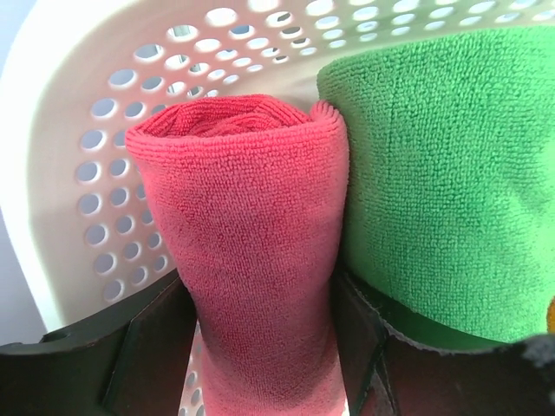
What's the camera's distance to the surface at (x=75, y=276)? Tell me briefly.

About 11.5 cm.

How much distance separates the camera from the surface at (x=341, y=304)? Tell me briefly.

The depth is 11.5 cm.

which of the surface at (x=201, y=166) and the surface at (x=120, y=134) does the camera see from farther away
Tell me briefly.

The surface at (x=120, y=134) is the farther one.

the depth at the surface at (x=58, y=139)? Tell me briefly.

9.6 cm, roughly.

Quick one: depth of the surface at (x=486, y=132)? Tell me briefly.

7.8 cm, roughly.

